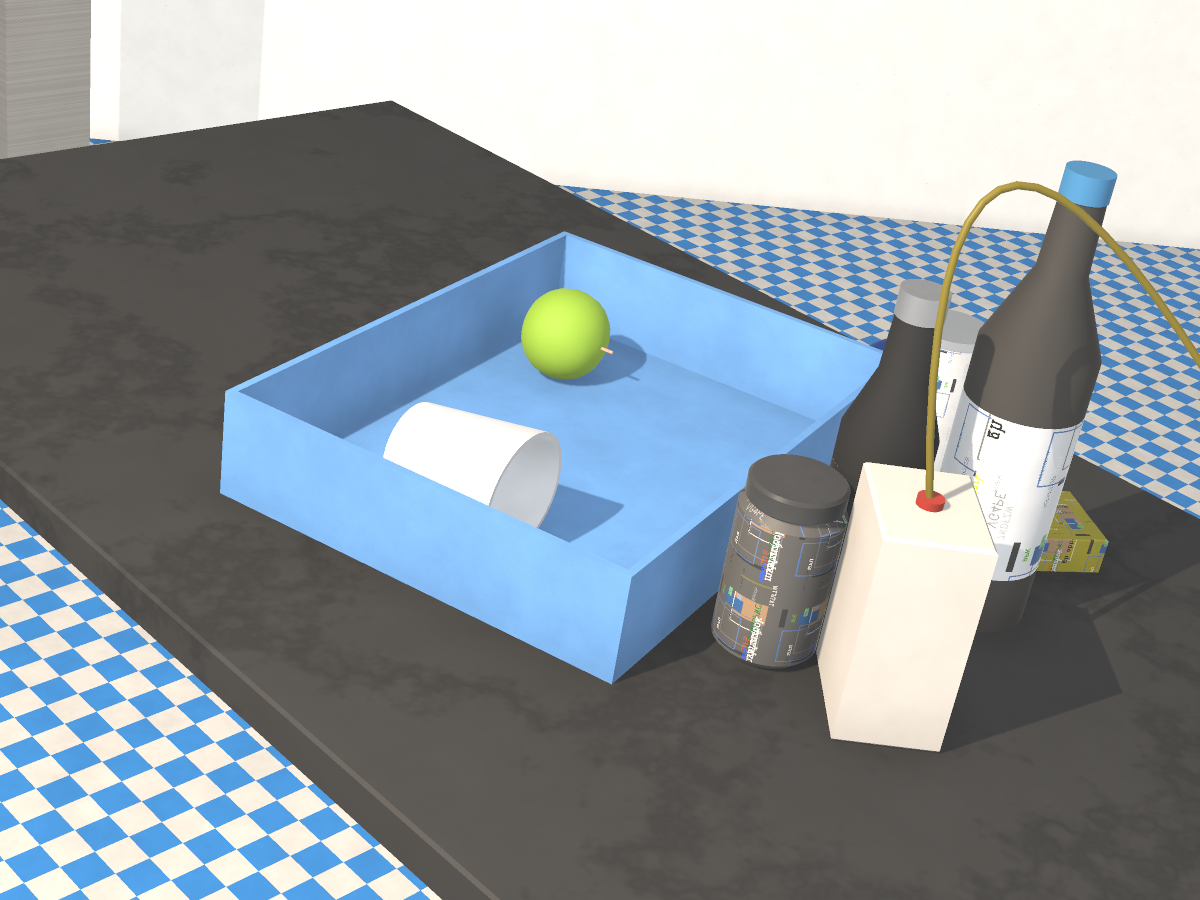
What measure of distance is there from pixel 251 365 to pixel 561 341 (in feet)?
0.752

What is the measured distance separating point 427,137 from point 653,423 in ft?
1.957

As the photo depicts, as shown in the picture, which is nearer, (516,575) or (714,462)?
(516,575)

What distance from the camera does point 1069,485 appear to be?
4.421 feet

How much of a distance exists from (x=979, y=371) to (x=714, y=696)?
0.837ft

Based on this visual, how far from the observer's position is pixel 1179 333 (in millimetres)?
988

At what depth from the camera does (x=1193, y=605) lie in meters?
1.220

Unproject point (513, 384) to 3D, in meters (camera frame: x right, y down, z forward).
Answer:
(-0.065, -0.049, 1.351)

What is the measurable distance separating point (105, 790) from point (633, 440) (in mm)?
1035

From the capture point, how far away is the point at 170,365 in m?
1.304

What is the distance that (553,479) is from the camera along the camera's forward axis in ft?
3.803

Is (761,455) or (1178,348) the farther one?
(1178,348)

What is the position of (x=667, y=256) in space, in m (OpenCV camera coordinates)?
(0.061, -0.175, 1.623)

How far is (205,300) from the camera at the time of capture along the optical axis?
140.6cm

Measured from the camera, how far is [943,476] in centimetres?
103.2

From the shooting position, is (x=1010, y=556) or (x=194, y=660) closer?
(x=194, y=660)

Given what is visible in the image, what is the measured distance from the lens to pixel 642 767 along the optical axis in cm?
98.2
